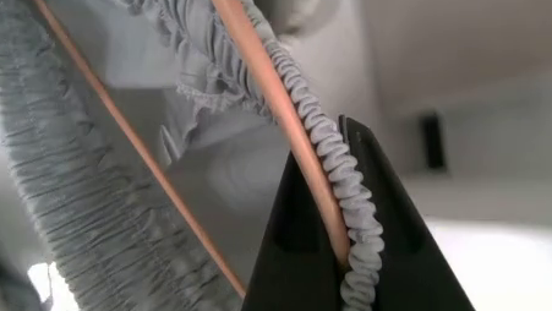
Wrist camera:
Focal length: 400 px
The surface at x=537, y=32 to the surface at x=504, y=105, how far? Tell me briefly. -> About 28.3 cm, straight-line.
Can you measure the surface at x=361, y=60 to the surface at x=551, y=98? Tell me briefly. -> Roughly 61.1 cm in a straight line.
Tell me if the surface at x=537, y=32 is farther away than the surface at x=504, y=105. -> No
